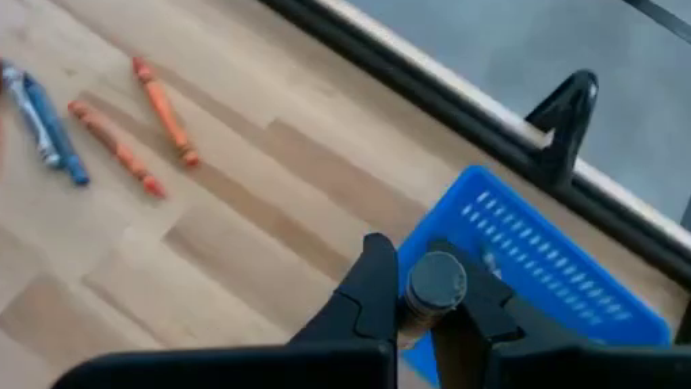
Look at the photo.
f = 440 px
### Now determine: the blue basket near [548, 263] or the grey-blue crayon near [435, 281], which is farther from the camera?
The blue basket

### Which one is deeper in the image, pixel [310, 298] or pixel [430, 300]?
Pixel [310, 298]

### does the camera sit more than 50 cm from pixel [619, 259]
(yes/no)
No

